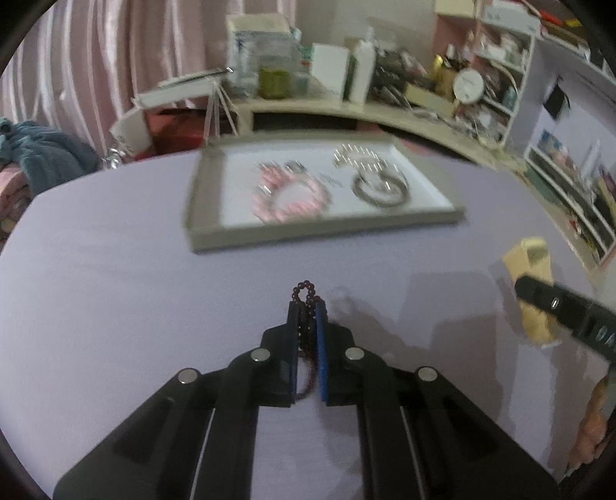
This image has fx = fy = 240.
shallower of point (x=274, y=432) and point (x=230, y=160): Point (x=274, y=432)
point (x=408, y=114) depth from viewpoint: 67.3 cm
range to point (x=392, y=254): 20.9 cm
measured depth of point (x=407, y=249): 21.4 cm
